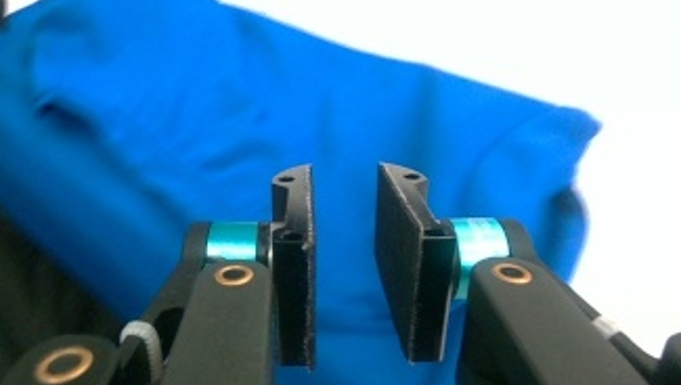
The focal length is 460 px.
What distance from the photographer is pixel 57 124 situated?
8.40 inches

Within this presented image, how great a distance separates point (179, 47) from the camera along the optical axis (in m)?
0.26

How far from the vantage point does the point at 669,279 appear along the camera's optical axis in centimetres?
23.2

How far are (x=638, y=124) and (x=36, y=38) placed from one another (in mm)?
331

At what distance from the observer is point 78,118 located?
21.5 cm

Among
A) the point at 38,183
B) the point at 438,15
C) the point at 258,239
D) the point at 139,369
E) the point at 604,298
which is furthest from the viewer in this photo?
the point at 438,15

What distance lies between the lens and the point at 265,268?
70mm

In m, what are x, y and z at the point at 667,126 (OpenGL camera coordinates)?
(0.171, 0.035, -0.257)

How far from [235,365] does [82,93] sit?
21.9 centimetres

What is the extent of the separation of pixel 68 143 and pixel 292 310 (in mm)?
185

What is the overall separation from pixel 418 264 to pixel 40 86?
0.23 m

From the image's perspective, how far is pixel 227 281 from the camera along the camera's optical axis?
6.7 centimetres

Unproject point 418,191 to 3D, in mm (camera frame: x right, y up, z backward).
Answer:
(16, 0, -95)

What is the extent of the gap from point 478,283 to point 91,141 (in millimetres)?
203

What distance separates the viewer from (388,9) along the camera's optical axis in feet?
1.01

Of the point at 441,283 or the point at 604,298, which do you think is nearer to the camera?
the point at 441,283

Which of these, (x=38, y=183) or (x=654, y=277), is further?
(x=654, y=277)

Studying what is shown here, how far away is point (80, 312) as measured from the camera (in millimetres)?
323

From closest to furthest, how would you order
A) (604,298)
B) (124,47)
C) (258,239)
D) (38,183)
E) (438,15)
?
(258,239) < (38,183) < (604,298) < (124,47) < (438,15)

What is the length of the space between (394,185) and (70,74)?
0.700 feet

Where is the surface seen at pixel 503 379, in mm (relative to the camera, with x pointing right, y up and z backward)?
(23, -27, -66)

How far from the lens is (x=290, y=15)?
0.997ft

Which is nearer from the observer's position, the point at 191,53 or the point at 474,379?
the point at 474,379
